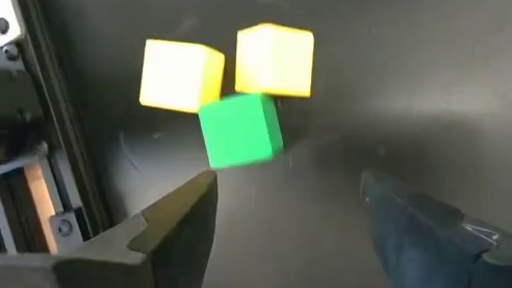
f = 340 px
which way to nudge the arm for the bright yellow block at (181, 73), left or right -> Going by the photo, left.
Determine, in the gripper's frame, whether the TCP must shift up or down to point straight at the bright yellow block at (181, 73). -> It's up in the gripper's frame.
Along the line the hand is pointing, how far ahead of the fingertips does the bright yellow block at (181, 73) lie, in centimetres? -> Roughly 5.6 centimetres ahead of the tips.
